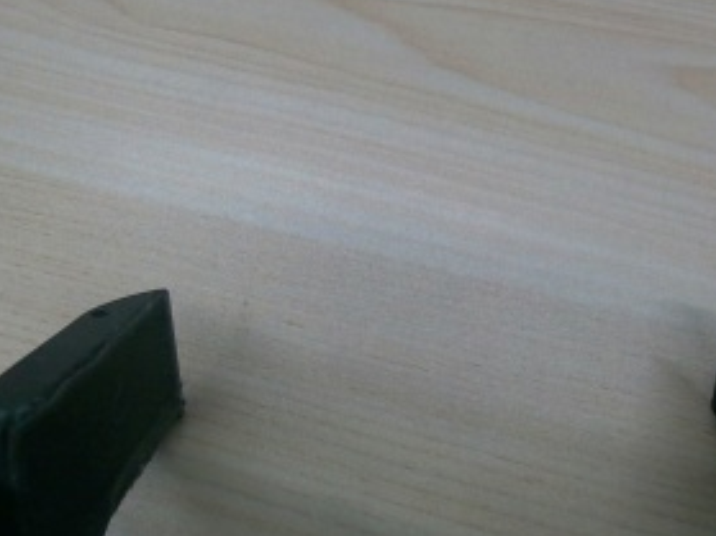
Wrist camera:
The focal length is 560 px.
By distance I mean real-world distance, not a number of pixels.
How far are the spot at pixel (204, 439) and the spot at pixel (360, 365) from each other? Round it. 1 in.
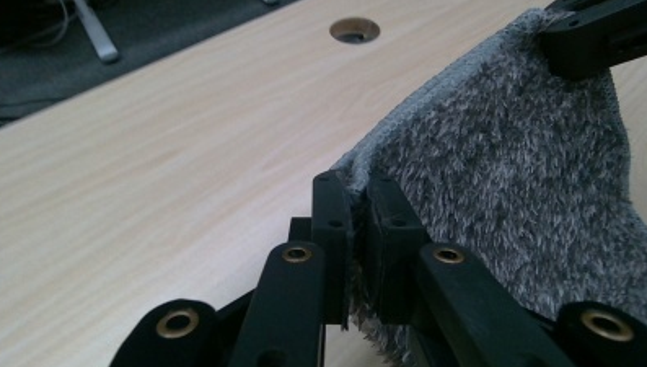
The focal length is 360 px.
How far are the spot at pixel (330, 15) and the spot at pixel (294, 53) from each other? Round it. 3 in.
